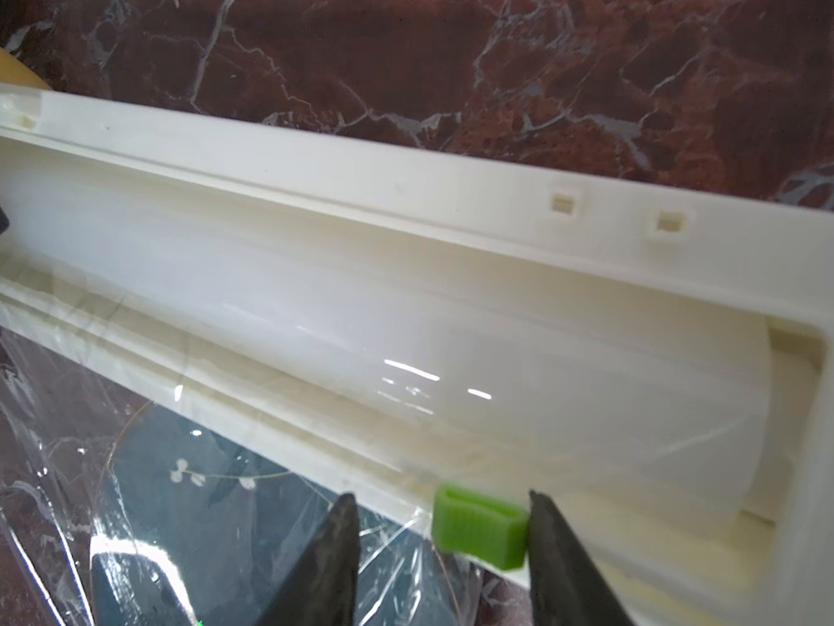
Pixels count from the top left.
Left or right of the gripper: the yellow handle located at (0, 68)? left
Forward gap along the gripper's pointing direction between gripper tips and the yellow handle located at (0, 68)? 21.3 cm
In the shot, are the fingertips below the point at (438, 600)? no
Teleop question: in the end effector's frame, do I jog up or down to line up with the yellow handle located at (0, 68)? up
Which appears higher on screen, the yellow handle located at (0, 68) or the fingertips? the yellow handle located at (0, 68)
